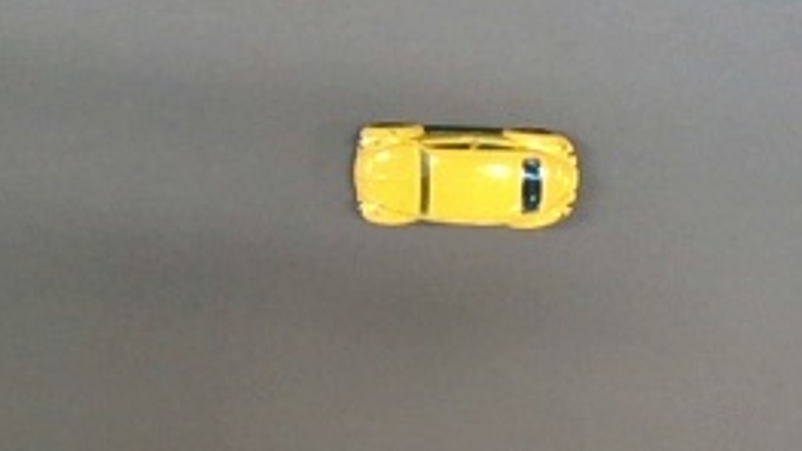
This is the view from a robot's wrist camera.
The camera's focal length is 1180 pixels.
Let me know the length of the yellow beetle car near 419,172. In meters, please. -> It's about 0.102 m long.
